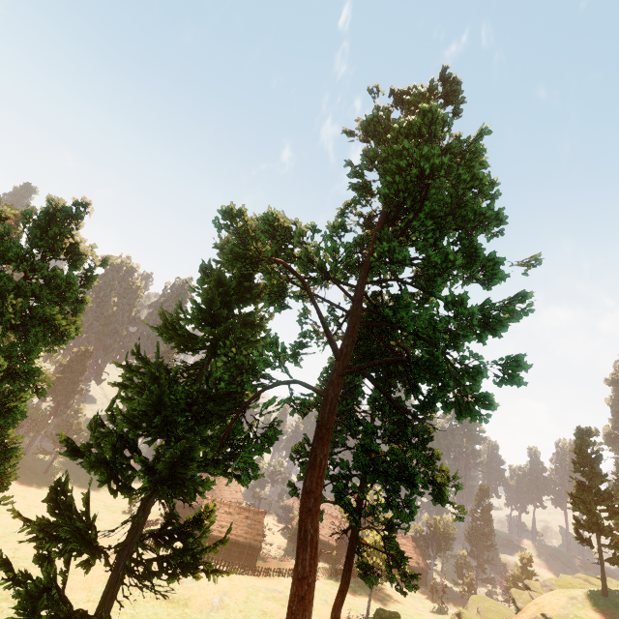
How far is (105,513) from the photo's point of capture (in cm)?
5647

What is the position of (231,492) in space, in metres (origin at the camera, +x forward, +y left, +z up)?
(78.94, 19.86, -46.75)

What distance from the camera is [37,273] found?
41.7 ft

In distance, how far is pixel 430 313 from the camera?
11.9 metres

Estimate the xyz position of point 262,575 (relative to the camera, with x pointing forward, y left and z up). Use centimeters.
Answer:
(4850, 735, -4176)

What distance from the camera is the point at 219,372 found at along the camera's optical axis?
1487 cm

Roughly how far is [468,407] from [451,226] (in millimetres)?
9211

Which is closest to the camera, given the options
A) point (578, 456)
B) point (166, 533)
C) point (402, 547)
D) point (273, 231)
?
point (273, 231)

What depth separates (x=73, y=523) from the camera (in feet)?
47.3

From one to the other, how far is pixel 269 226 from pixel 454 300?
8891 millimetres

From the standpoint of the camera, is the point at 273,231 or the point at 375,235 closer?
the point at 273,231

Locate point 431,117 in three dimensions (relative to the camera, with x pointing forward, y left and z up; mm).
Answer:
(14188, -5608, 8801)

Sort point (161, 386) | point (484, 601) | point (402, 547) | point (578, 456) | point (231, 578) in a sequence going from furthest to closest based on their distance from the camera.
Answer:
point (402, 547) → point (484, 601) → point (231, 578) → point (578, 456) → point (161, 386)

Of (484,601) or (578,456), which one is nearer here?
(578,456)

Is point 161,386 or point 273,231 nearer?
point 273,231

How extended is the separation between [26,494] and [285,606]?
4849cm

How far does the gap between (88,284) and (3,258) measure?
319 centimetres

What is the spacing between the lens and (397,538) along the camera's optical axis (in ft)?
234

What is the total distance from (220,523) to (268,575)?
12.8 meters

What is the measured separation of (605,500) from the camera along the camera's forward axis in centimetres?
3356

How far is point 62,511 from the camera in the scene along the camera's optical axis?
1371cm

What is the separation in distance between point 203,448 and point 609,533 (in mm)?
44592

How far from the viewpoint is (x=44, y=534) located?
12367mm
